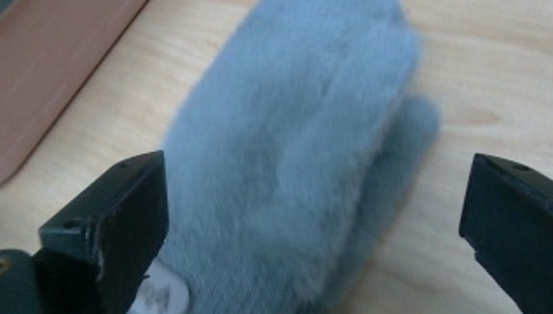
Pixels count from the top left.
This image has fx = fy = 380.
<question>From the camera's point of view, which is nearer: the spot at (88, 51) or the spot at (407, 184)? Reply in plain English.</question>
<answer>The spot at (407, 184) is closer.</answer>
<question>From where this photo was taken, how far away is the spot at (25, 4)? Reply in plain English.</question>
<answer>21.5 centimetres from the camera.</answer>
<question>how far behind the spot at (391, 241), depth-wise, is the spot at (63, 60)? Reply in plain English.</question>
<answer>Estimated 7.3 centimetres.</answer>
